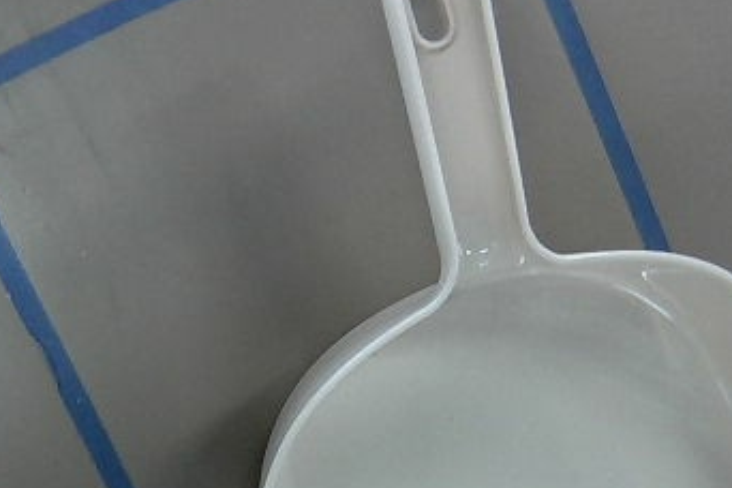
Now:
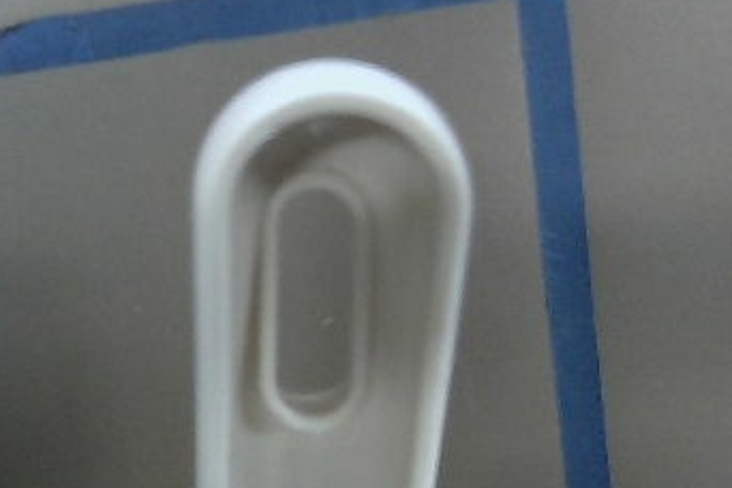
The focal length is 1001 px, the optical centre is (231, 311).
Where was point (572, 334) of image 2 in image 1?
[563, 22]
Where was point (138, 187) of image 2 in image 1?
[321, 9]
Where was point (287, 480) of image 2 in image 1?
[464, 90]
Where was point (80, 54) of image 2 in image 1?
out of view
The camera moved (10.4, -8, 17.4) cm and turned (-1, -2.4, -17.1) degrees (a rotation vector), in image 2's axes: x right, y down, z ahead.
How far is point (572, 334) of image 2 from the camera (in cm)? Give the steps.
In image 1: (563, 22)
Lens distortion: small
Corrected for the turn = (563, 22) rotated by (1, 2.4, 17.1) degrees = (686, 118)
Parallax in y = 118 − 334 = -216 px
Pixels from centre = 118 − 311 = -193 px
Depth = (focal length × move down − pixels from centre × move ahead) / parallax = (1001 × (-8) − (-193) × 17.4) / (-216) = (-8008 − (-3358.2)) / (-216) = -4649.8 / (-216) = 21.5 cm
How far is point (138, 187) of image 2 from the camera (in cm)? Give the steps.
In image 1: (321, 9)
Lens distortion: small
Corrected for the turn = (321, 9) rotated by (1, 2.4, 17.1) degrees = (452, 35)
Parallax in x = 452 − 138 = 314 px
Pixels from centre = 452 − 231 = 221 px
Depth = (focal length × move right − pixels from centre × move ahead) / parallax = (1001 × 10.4 − 221 × 17.4) / 314 = (10410.4 − 3845.4) / 314 = 6565 / 314 = 20.9 cm
